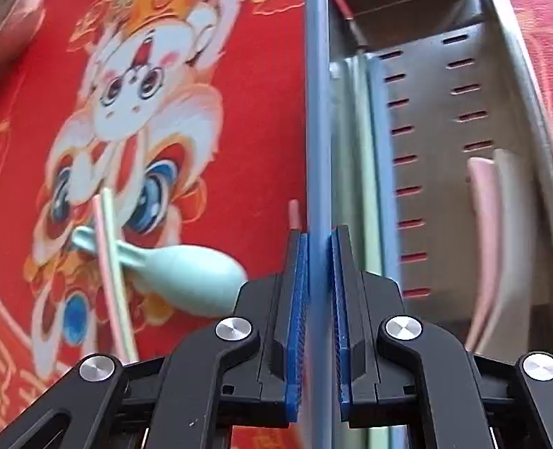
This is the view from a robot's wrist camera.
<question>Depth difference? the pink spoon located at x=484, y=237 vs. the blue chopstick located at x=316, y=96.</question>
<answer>Roughly 2.4 cm.</answer>
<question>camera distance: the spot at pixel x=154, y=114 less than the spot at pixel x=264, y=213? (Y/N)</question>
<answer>N.</answer>
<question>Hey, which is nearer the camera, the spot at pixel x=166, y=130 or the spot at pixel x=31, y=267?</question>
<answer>The spot at pixel x=166, y=130.</answer>
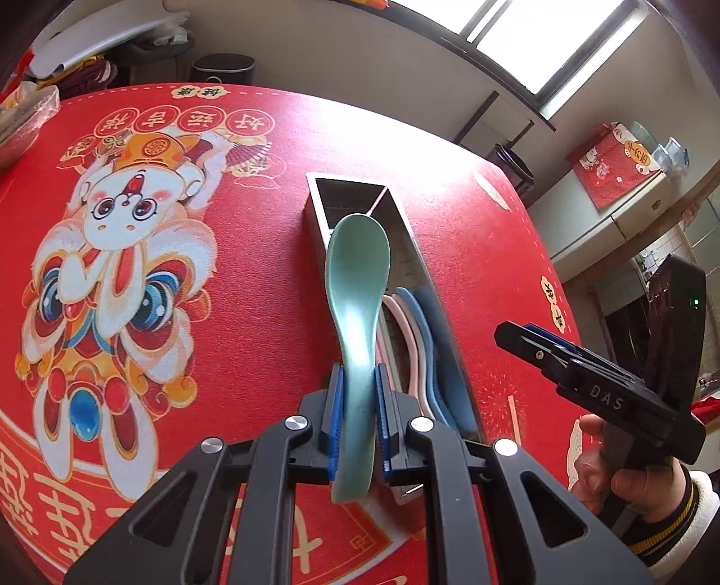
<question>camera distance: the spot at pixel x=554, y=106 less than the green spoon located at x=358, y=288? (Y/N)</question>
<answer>N.</answer>
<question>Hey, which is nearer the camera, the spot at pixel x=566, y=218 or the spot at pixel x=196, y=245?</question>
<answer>The spot at pixel x=196, y=245.</answer>
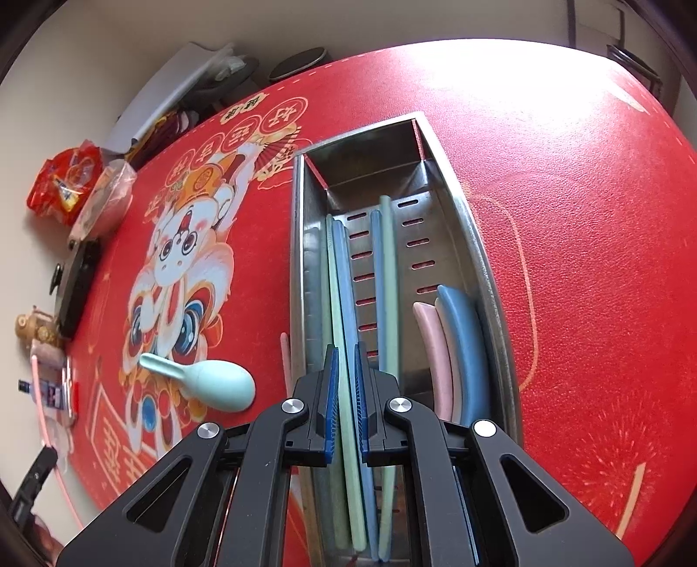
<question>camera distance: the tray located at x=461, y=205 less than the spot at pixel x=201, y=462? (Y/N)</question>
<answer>N.</answer>
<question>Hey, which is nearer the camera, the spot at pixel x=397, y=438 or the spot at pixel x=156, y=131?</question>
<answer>The spot at pixel x=397, y=438.</answer>
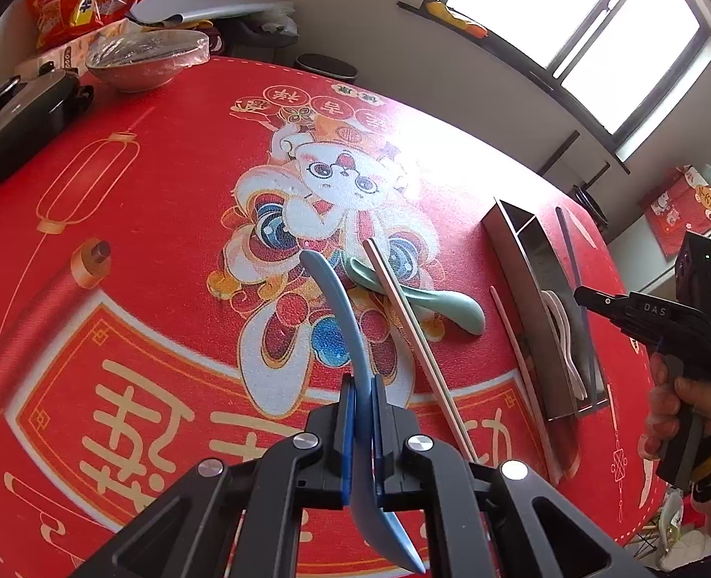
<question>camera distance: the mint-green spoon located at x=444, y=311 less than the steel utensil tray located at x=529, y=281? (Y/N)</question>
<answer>Y.</answer>
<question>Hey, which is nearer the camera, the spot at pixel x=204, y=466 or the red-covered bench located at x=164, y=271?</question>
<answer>The spot at pixel x=204, y=466.</answer>
